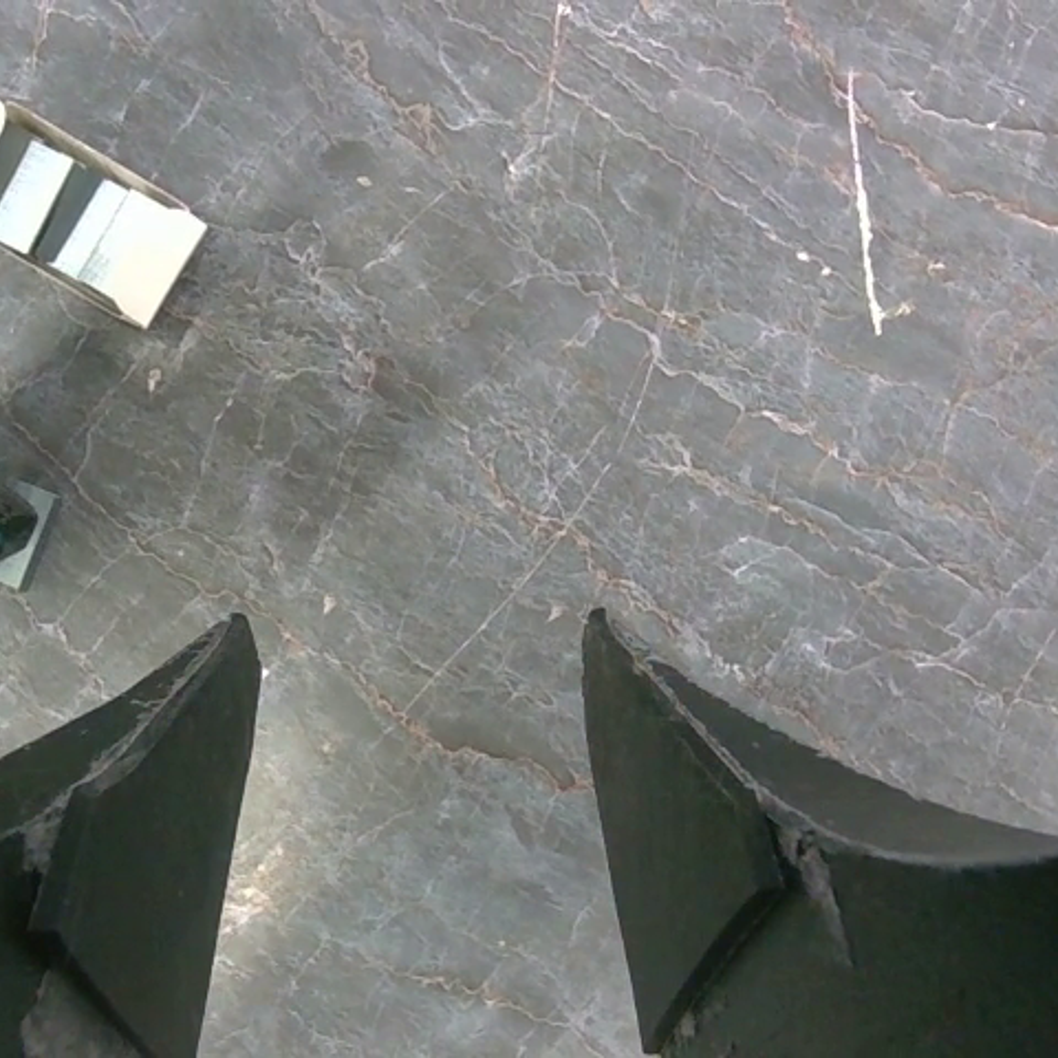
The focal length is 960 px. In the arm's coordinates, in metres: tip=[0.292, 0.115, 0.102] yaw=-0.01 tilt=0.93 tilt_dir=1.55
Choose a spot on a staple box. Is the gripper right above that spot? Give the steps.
Staple box: pixel (67, 210)
Where the gripper would land: (416, 614)
Error right in the image ≈ -0.087 m
Error up in the image ≈ 0.100 m
Image right, in the arm's axes = (cos(yaw), sin(yaw)) = (cos(-0.01), sin(-0.01)) = (1.000, -0.010)
Image up, in the arm's axes = (-sin(yaw), cos(yaw)) = (0.010, 1.000)
Move = error right × image right + error up × image up = -0.087 × (1.000, -0.010) + 0.100 × (0.010, 1.000) = (-0.086, 0.101) m
New position = tip + move = (0.292, 0.115) + (-0.086, 0.101) = (0.206, 0.216) m
Length of the move = √((-0.086)² + 0.101²) = 0.133 m
Lined up (within 0.02 m)? 0.133 ≥ 0.02, so no
